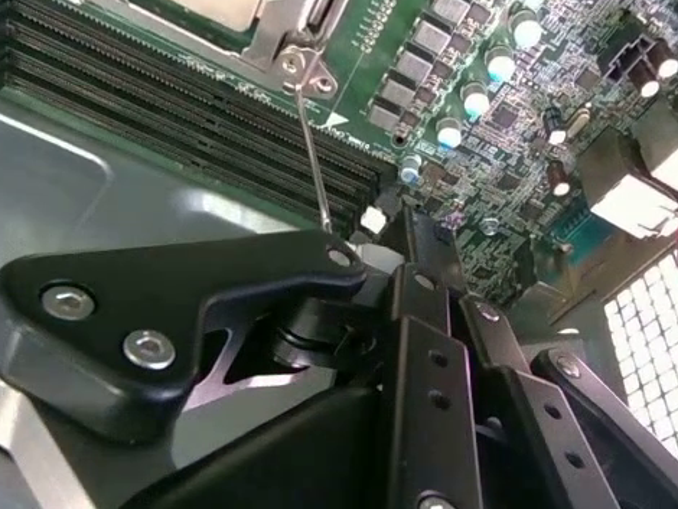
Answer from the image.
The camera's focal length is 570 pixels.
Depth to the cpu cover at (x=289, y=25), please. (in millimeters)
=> 174
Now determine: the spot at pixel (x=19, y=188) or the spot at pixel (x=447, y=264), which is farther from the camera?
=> spot at pixel (x=19, y=188)
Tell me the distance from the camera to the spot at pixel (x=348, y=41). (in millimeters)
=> 182
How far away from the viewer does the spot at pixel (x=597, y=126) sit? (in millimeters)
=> 190
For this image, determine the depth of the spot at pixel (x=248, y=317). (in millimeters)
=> 98
